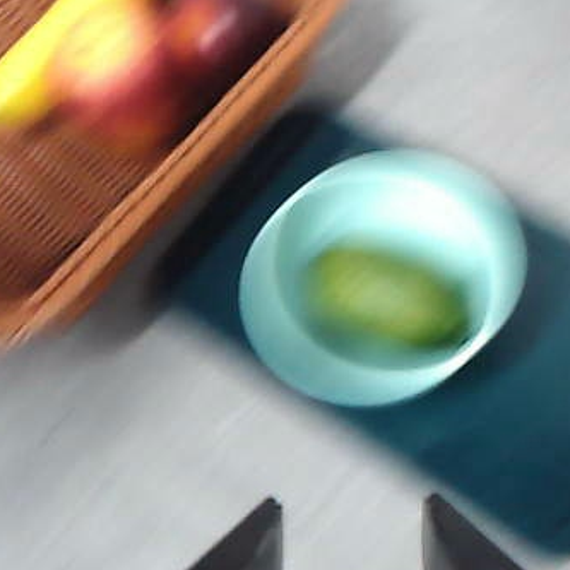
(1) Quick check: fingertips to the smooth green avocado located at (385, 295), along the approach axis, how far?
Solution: Around 23 centimeters.
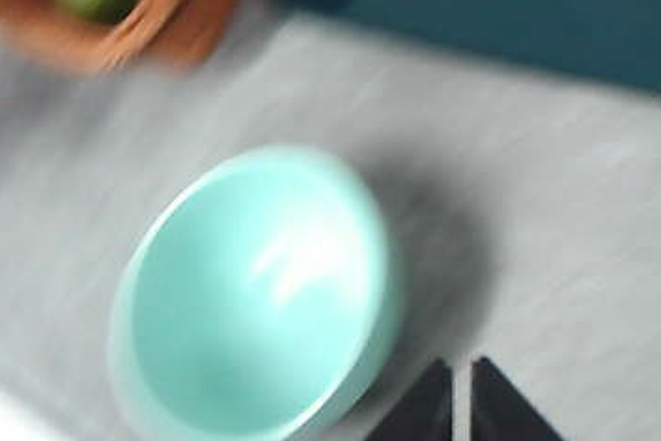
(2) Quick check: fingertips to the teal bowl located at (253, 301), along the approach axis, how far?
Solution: Around 23 centimeters.
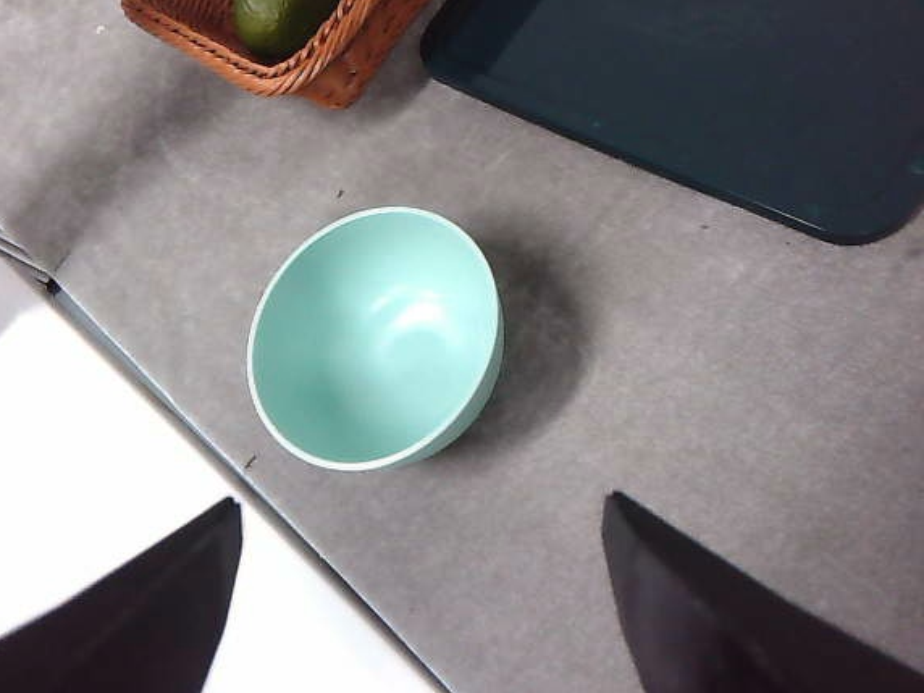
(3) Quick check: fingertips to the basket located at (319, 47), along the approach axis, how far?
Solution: Around 30 centimeters.
